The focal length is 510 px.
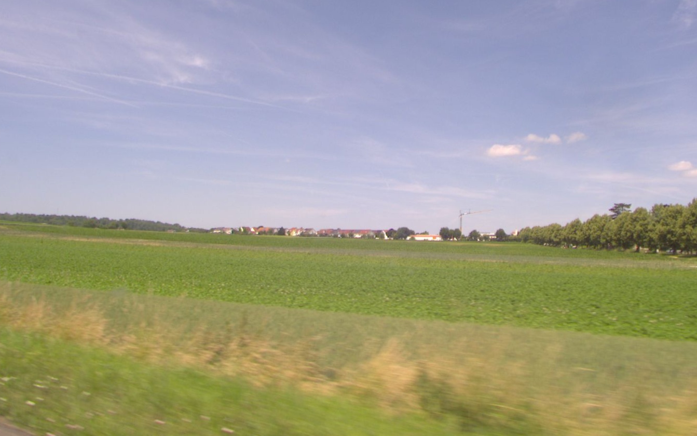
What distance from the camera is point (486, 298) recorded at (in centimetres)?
2499

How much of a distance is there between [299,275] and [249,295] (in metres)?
12.6

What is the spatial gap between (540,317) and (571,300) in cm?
760

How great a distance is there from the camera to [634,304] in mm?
23748

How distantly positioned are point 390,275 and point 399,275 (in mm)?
784

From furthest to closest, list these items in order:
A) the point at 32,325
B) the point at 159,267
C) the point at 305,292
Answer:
the point at 159,267
the point at 305,292
the point at 32,325

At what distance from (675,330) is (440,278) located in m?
21.7

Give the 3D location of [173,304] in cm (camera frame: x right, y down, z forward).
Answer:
(-625, 298, 1862)

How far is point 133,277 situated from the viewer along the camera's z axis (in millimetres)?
32209

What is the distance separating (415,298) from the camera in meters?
25.7

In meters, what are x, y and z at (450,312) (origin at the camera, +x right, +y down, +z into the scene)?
(4.07, 3.62, 20.18)

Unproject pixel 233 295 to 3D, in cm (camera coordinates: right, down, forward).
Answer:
(-552, 360, 2484)

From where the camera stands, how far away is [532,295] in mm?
27354

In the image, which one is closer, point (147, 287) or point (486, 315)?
point (486, 315)

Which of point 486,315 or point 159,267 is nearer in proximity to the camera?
point 486,315

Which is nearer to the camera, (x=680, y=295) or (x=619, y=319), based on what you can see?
(x=619, y=319)

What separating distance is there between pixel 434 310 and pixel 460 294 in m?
6.72

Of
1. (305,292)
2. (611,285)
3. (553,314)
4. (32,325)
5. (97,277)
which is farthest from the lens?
(611,285)

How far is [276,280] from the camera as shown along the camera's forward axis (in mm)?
31846

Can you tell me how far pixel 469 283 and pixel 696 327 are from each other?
1722 centimetres

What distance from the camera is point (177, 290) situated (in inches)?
1033

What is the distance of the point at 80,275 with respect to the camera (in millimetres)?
33158

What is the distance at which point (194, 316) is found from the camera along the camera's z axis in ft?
51.6
